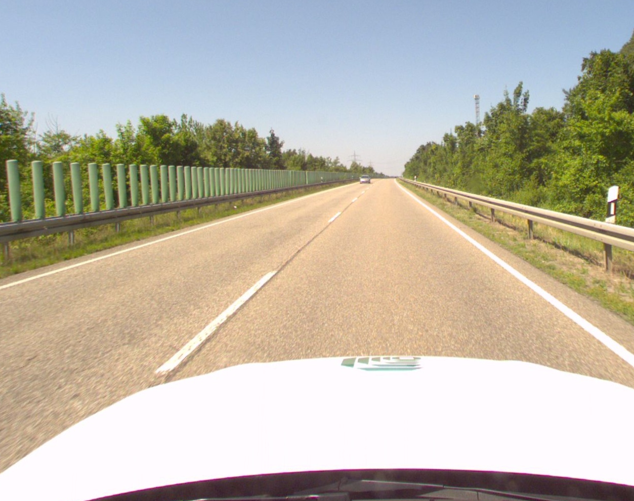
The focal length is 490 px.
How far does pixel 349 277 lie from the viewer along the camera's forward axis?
24.3 feet

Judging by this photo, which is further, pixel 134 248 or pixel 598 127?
pixel 598 127

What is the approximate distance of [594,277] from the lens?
694 cm

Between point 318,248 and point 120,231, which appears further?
point 120,231

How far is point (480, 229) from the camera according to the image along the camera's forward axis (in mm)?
12979

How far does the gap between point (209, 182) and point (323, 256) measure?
12708 millimetres

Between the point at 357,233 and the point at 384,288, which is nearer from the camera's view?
the point at 384,288

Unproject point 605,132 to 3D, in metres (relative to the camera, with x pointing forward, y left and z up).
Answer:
(14.99, -9.64, 3.80)

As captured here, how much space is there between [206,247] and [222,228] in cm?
390

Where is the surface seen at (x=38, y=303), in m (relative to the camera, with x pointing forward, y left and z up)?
(6.77, 3.42, -0.60)

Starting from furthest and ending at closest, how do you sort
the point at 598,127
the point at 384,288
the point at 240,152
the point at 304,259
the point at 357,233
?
the point at 240,152
the point at 598,127
the point at 357,233
the point at 304,259
the point at 384,288

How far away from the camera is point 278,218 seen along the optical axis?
17.7m

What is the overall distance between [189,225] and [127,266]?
22.9 ft

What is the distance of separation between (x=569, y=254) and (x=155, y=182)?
12481 millimetres

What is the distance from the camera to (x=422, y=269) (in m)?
7.77

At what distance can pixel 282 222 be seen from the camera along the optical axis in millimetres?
16123

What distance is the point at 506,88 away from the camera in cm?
3429

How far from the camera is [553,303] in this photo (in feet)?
18.2

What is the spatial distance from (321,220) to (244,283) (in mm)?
9582

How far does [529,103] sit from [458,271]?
2174 centimetres

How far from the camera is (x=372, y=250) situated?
9.82m

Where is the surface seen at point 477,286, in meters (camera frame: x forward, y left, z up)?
(6.59, -2.20, -0.48)

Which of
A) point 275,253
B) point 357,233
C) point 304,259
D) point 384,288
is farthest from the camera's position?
point 357,233
